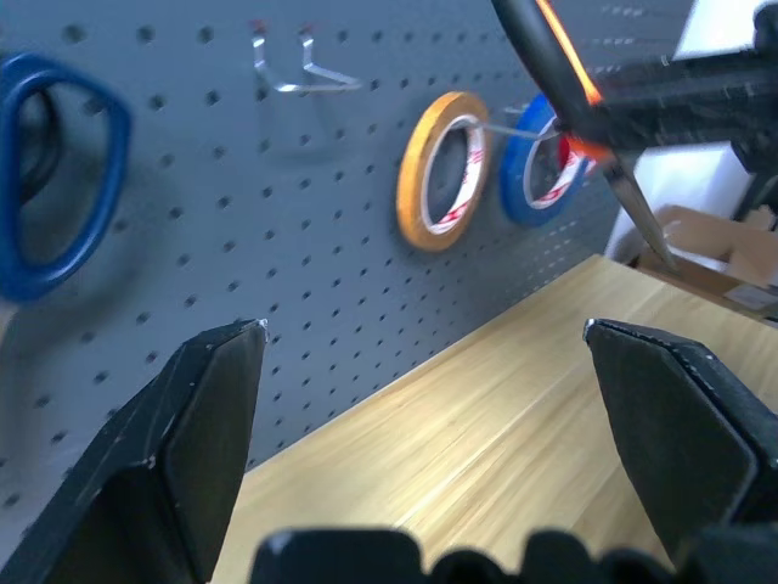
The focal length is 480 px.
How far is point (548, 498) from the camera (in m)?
0.341
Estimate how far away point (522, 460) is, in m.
0.366
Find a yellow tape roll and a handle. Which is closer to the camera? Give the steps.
Yellow tape roll: pixel (455, 110), depth: about 29.3 cm
Handle: pixel (28, 73), depth: about 13.0 cm
Depths: 13.0 < 29.3
Closer: handle
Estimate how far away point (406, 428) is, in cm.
38.1
